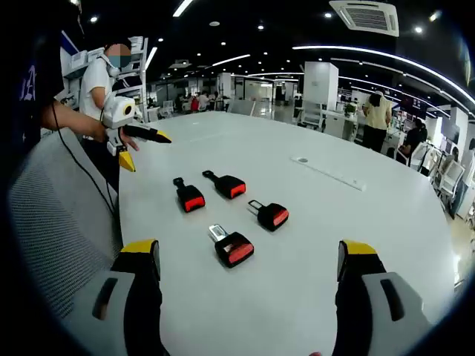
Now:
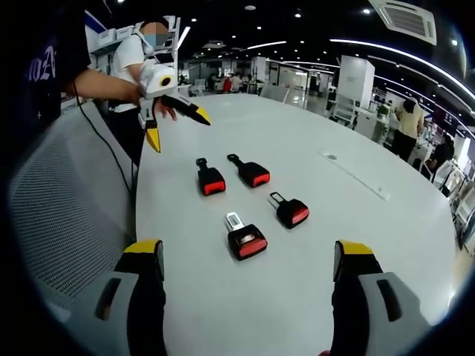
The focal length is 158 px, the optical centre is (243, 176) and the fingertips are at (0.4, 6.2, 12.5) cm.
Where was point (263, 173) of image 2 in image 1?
[238, 184]
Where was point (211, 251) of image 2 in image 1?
[201, 262]
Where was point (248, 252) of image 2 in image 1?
[237, 258]
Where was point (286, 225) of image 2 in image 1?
[269, 228]
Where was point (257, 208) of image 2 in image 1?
[238, 217]
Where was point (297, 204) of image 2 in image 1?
[276, 207]
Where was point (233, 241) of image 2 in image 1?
[221, 250]
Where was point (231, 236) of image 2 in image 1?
[218, 246]
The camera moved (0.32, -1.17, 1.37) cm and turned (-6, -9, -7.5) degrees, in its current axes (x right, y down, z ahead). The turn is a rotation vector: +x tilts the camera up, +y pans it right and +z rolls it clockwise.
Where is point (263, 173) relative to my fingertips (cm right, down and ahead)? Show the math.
Same point in image 1: (238, 184)
Lens distortion: small
Corrected for the turn = (238, 184) rotated by (6, 9, 7.5) degrees = (263, 168)
Disparity in y = 168 − 173 = -5 px, too small to triangulate
Depth ≈ 36.7 cm
Right of the camera = (x − centre x) × depth ÷ focal length = (263 − 243) × 36.7 ÷ 158 = 4.6 cm
Down from the camera = (y − centre y) × depth ÷ focal length = (173 − 176) × 36.7 ÷ 158 = -0.7 cm
From the fingertips = (right, down, depth) − fingertips = (4.6, -0.7, 36.7) − (0.4, 6.2, 12.5) = (4.2, -6.9, 24.2) cm
Between the fingers? no
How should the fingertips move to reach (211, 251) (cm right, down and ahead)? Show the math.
Same point in image 1: (201, 262)
Lens distortion: too large to triangulate
Depth ≈ 23.5 cm
Right of the camera ≈ -5.1 cm
Down from the camera ≈ 12.2 cm
From the fingertips = (right, down, depth) − fingertips = (-5.1, 12.2, 23.5) − (0.4, 6.2, 12.5) = (-5.5, 6.0, 11.0) cm
Between the fingers? no
